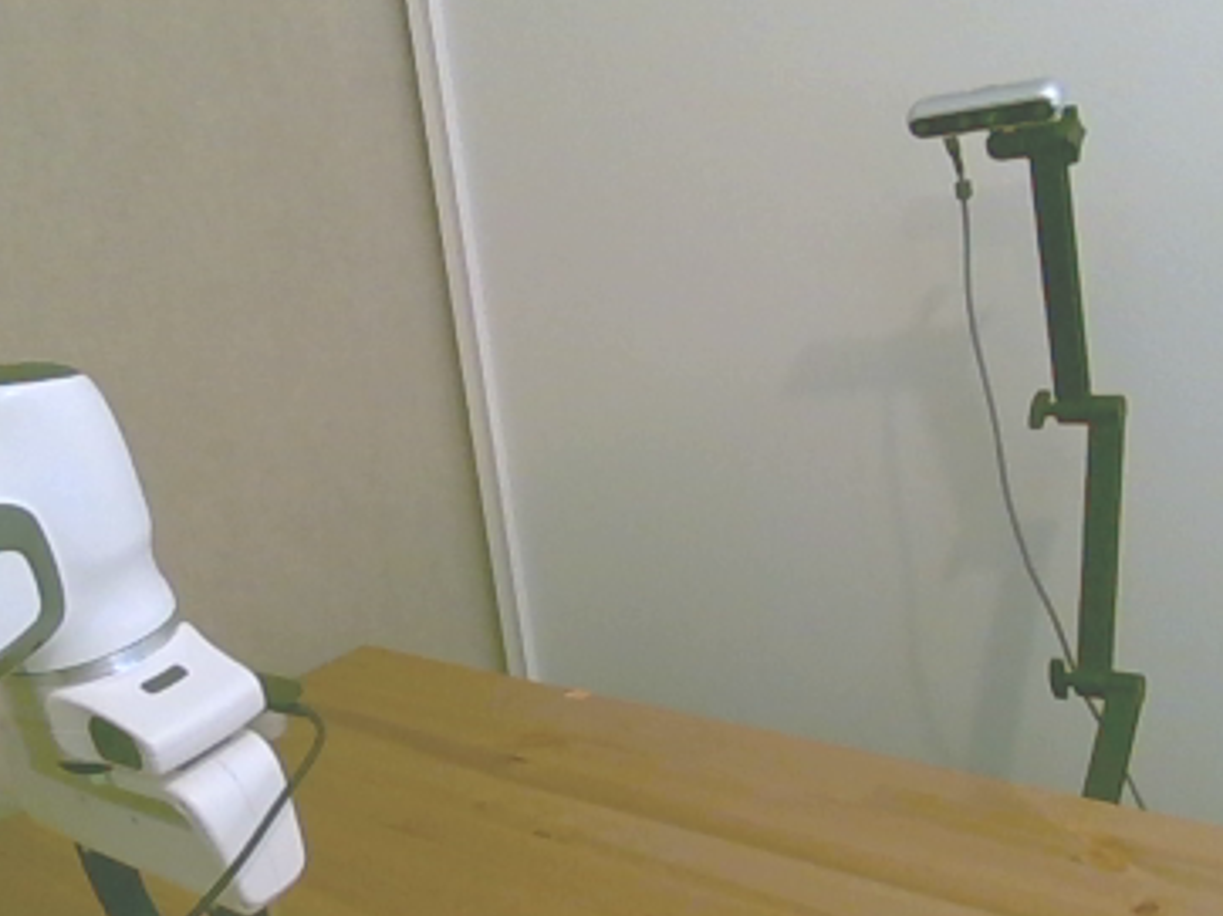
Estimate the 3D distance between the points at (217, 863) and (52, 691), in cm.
10.8
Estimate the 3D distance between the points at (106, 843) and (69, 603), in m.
0.16
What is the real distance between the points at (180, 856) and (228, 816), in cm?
5.5
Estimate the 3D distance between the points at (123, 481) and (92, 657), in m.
0.08
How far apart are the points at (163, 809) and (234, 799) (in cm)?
5.3
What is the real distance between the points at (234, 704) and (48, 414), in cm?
15.1
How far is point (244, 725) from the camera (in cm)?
61.0
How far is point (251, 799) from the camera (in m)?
0.60
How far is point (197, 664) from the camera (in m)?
0.62
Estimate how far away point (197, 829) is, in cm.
60.7
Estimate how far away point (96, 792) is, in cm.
65.9
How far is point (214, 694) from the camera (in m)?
0.60
